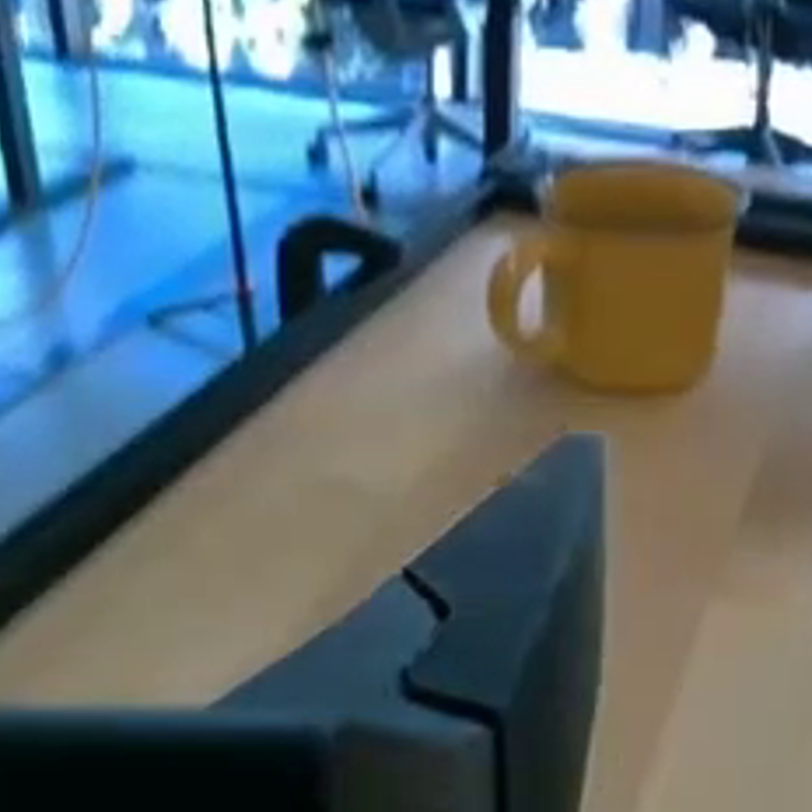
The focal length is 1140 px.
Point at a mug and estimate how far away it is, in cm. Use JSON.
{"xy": [624, 253], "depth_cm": 55.9}
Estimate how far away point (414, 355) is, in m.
0.620
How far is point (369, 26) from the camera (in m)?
3.009
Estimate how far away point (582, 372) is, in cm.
59.5
